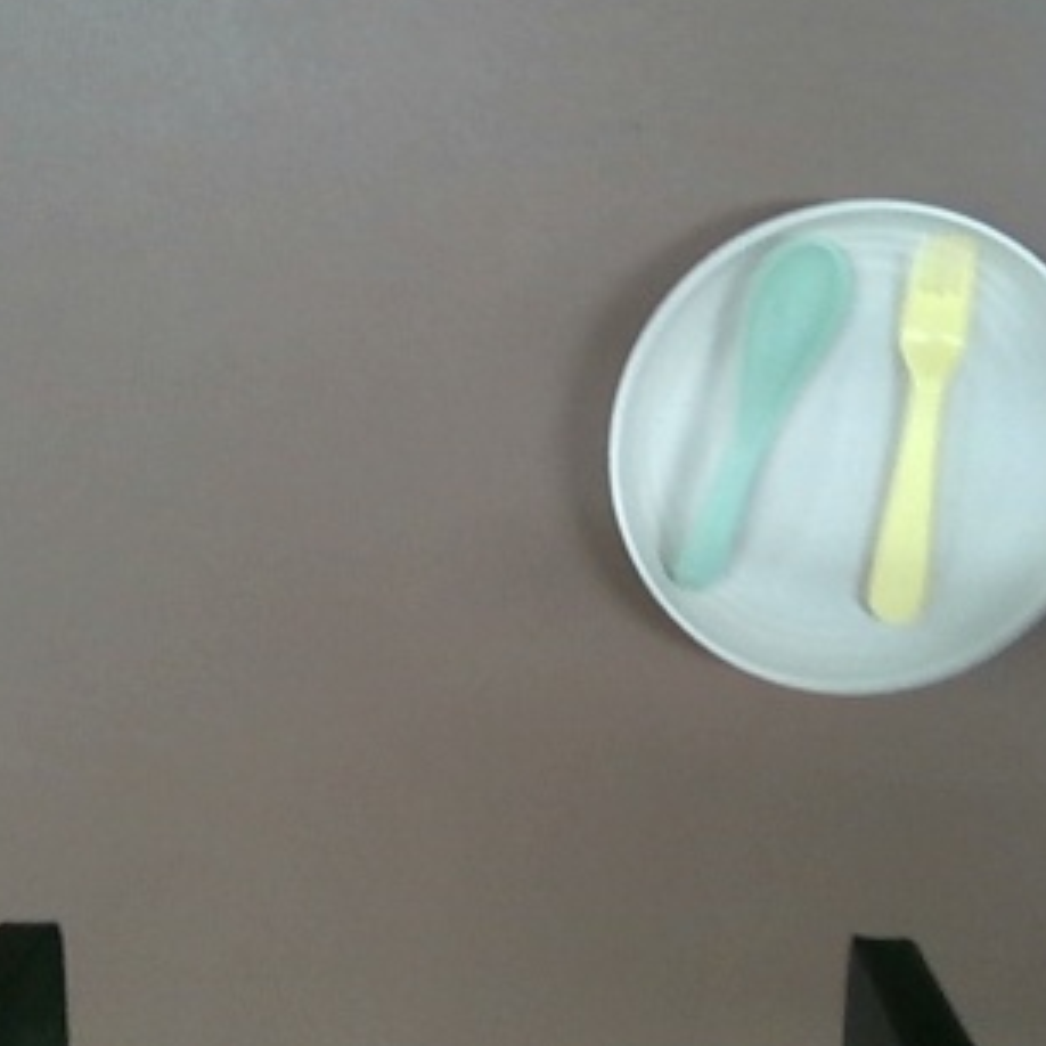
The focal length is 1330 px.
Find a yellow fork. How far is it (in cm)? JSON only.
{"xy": [917, 473], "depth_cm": 54.3}
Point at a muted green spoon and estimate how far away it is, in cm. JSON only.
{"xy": [746, 411], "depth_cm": 54.1}
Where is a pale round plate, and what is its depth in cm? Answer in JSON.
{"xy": [839, 606], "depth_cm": 56.4}
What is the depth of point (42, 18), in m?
0.51
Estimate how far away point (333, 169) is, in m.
0.53
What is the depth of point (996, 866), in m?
0.60
